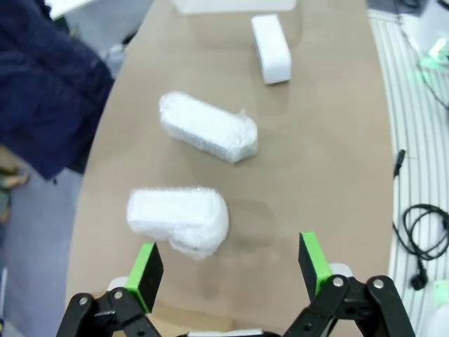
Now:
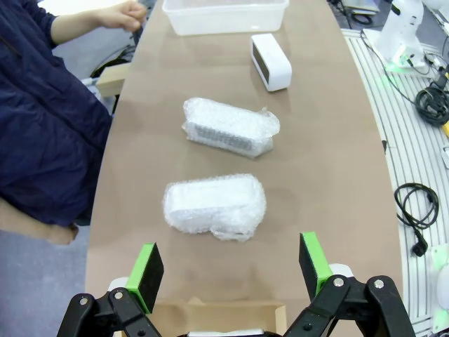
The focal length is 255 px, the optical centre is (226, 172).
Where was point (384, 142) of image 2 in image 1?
[402, 151]
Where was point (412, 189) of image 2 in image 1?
[425, 211]
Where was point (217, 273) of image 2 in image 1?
[179, 280]
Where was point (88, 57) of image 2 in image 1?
[120, 23]
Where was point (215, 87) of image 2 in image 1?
[208, 75]
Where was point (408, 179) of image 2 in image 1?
[424, 198]
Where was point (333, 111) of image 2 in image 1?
[339, 114]
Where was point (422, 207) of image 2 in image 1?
[433, 234]
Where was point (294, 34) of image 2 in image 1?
[310, 15]
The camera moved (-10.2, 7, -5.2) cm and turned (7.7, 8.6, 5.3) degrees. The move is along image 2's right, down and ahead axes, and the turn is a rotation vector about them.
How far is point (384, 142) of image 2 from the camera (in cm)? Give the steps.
Match in image 1: (402, 151)
Lens distortion: too large to triangulate
Depth ~ 59.4 cm
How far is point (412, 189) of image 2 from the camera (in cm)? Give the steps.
Match in image 1: (425, 211)
Lens distortion: too large to triangulate
Depth ~ 55.4 cm
